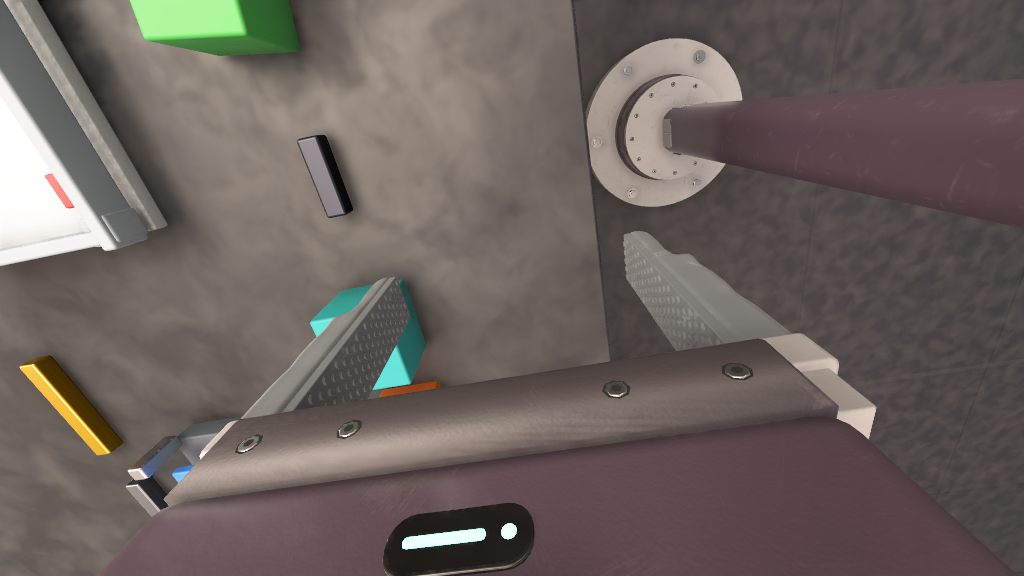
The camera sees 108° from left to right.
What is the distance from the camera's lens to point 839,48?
84.6 cm

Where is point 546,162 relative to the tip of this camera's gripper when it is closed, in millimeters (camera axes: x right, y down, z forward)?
(23, -77, 60)

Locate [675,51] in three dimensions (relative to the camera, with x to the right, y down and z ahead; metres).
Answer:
(0.352, -0.510, 0.812)

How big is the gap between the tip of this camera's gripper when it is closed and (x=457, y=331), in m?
0.128

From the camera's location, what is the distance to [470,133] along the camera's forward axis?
23.9 centimetres

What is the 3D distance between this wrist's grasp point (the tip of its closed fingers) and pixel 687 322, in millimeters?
93

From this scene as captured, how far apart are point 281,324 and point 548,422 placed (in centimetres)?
30.1

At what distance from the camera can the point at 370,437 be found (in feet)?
0.224

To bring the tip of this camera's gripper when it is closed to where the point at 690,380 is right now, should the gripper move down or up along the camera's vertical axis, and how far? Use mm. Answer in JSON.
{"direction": "down", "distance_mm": 21}

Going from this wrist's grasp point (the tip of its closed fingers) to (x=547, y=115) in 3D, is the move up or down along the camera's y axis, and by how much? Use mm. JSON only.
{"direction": "up", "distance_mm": 103}

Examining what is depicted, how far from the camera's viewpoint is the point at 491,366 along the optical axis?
31.3 cm

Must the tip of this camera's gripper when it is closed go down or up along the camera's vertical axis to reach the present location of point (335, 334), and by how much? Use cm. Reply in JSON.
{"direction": "down", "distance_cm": 2.2}

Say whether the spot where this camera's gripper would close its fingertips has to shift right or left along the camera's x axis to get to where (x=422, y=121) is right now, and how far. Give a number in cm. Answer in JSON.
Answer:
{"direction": "left", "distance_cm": 5.6}

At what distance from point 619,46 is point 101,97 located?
89.7 centimetres

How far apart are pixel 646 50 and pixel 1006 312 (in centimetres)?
134.7

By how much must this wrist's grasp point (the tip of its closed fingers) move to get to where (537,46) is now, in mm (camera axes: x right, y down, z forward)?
(15, -136, 34)

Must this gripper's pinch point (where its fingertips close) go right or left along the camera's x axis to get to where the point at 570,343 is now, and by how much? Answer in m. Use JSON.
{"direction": "right", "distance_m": 0.047}

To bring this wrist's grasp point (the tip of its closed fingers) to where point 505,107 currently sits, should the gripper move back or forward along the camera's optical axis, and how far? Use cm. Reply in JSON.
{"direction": "forward", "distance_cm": 4.7}

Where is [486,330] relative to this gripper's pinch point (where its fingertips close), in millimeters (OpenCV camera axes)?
(-20, 39, 113)

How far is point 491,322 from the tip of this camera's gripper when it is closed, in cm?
11.6
